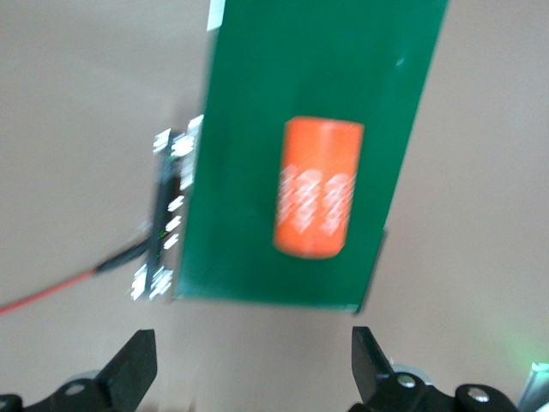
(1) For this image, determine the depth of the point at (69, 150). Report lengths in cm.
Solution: 26.8 centimeters
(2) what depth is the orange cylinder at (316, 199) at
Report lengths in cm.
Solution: 20.8 centimeters
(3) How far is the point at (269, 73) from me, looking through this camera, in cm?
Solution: 21.3 centimeters
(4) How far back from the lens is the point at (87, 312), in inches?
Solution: 12.1 inches
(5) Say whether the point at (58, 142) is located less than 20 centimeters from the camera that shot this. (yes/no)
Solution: no
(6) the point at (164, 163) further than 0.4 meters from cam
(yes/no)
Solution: no
